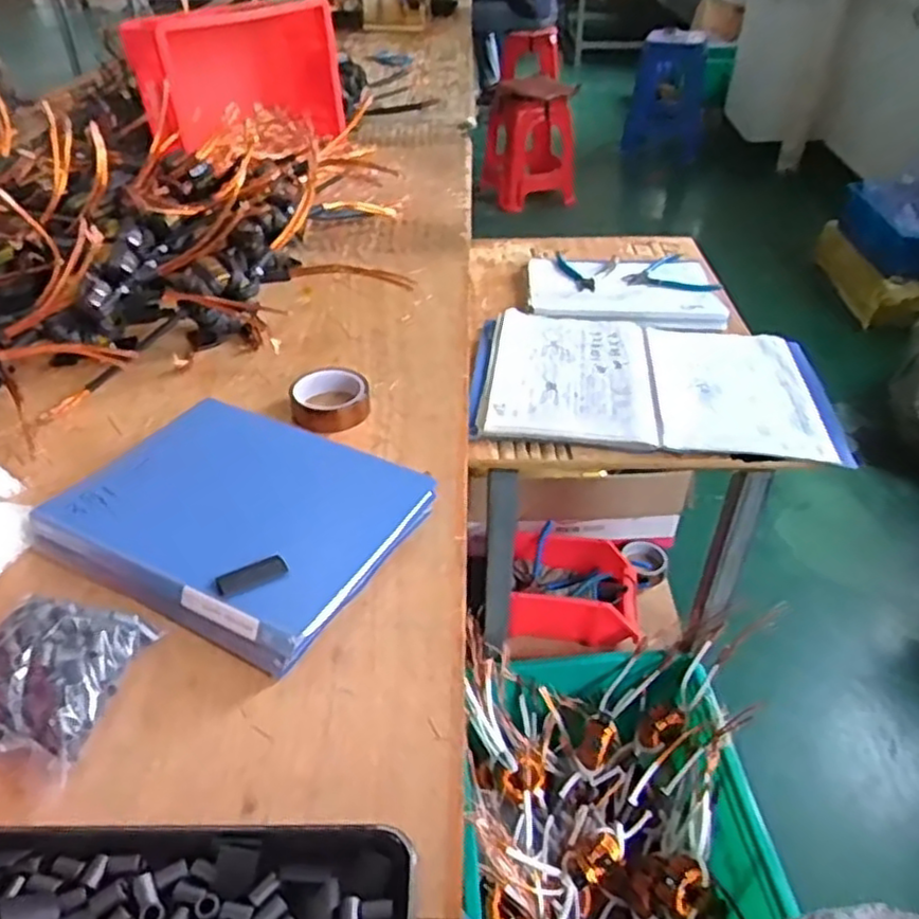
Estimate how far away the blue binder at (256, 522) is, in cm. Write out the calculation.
Opposite edges: (30, 533), (435, 482)
Actual size: about 39.8 cm
Apparent size = sqrt((435 - 30)^2 + (533 - 482)^2) = 408 px
Focal length: about 730 px
Distance = focal length * actual size / apparent size = 730 * 39.8 / 408 = 71.2 cm
